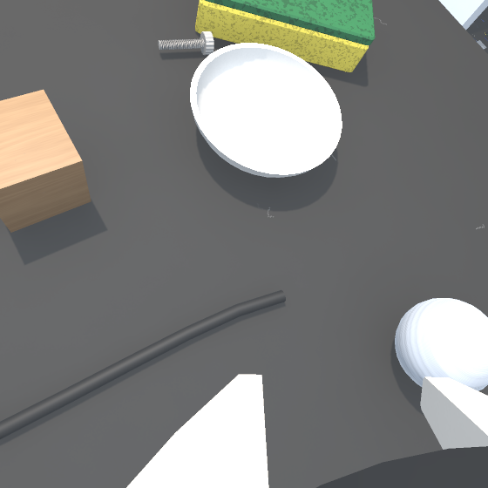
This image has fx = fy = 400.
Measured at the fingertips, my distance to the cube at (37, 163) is 130 millimeters.
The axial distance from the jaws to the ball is 59 millimeters.
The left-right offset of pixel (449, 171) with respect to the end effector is 98 millimeters to the right.
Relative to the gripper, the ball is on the right.
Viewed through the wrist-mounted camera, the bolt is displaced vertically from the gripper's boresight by 121 millimeters up.
